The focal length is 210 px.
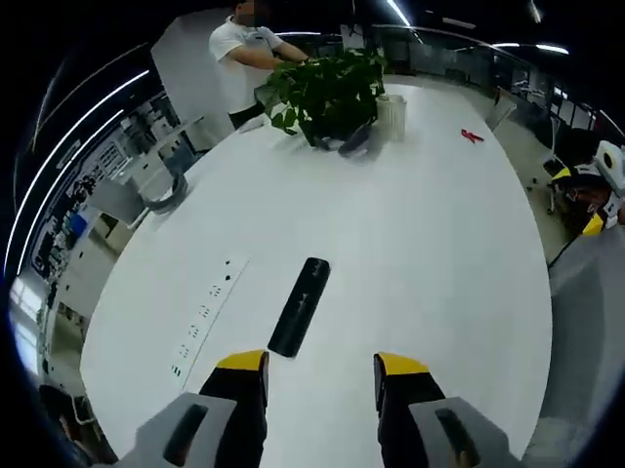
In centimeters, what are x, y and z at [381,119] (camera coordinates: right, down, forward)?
(16.3, -36.1, 47.3)

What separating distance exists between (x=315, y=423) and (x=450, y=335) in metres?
0.21

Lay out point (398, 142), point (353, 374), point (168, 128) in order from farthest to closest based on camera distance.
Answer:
1. point (168, 128)
2. point (398, 142)
3. point (353, 374)

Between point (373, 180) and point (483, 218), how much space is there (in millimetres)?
248

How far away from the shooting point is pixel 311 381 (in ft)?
0.73

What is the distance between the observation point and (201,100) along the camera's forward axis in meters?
1.71

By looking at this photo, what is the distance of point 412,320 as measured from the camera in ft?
0.80

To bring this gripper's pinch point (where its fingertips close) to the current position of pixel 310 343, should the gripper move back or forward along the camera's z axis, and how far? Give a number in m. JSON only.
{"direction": "forward", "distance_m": 0.128}

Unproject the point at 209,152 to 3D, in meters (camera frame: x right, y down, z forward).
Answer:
(-0.501, -0.430, 0.740)

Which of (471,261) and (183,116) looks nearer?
(471,261)

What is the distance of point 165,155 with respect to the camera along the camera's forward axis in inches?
69.58

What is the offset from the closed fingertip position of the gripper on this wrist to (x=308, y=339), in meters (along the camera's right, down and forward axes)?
(-0.017, 0.070, 0.132)

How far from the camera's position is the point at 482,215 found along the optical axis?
314 millimetres

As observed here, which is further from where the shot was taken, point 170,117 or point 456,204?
point 170,117

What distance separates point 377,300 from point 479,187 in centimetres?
36.8

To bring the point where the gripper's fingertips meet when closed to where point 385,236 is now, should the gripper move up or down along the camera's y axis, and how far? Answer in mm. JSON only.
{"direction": "up", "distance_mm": 72}

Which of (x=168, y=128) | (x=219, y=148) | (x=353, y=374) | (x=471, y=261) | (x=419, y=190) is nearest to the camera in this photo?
(x=353, y=374)

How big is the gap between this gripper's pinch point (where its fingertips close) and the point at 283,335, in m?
0.15

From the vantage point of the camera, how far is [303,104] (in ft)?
1.44

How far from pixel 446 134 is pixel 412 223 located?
1.513ft

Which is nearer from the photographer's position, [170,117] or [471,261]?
[471,261]

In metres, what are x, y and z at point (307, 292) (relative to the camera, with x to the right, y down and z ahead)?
(-0.022, 0.061, 0.288)

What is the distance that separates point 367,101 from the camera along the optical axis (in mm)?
438

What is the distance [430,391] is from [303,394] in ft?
0.68

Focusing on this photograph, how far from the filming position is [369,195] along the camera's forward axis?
0.39 metres

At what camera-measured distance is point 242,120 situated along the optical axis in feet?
3.11

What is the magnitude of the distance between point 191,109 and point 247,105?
1914 millimetres
